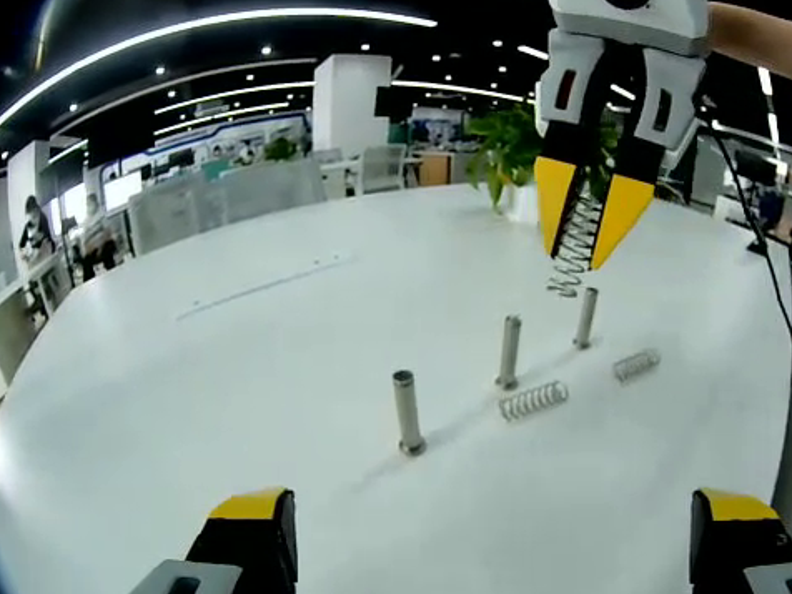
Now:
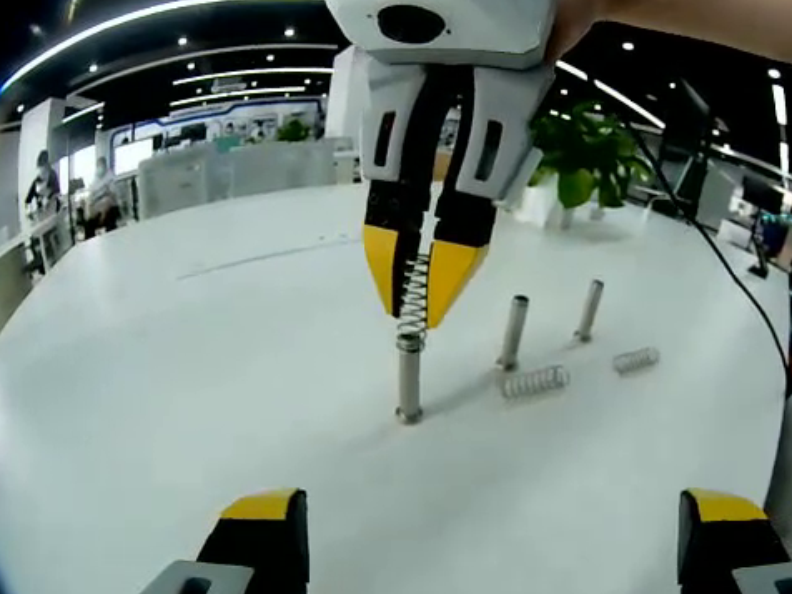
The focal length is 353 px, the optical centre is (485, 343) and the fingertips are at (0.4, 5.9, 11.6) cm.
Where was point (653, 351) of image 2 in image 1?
[653, 353]
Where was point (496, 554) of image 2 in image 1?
[505, 575]
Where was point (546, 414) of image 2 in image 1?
[548, 432]
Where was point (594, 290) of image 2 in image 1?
[589, 297]
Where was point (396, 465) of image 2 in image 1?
[403, 497]
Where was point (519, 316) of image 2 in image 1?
[513, 336]
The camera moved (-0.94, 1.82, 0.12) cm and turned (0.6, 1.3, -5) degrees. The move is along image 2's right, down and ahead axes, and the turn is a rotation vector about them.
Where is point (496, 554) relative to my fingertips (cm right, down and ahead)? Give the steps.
Same point in image 1: (505, 575)
Lens distortion: too large to triangulate
Depth ≈ 14.1 cm
Right of the camera ≈ 0.5 cm
Down from the camera ≈ 9.7 cm
From the fingertips = (right, down, depth) - fingertips = (0.5, 9.7, 14.1) - (0.4, 5.9, 11.6) = (0.1, 3.8, 2.5) cm
If I closed now, would that point be between the fingertips? no
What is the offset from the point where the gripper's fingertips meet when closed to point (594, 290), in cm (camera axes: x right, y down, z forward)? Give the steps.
Same point in image 1: (589, 297)
Lens distortion: too large to triangulate
Depth ≈ 29.9 cm
Right of the camera ≈ 9.7 cm
Down from the camera ≈ -4.7 cm
From the fingertips = (right, down, depth) - fingertips = (9.7, -4.7, 29.9) - (0.4, 5.9, 11.6) = (9.3, -10.6, 18.3) cm
If I closed now, would that point be between the fingertips? no
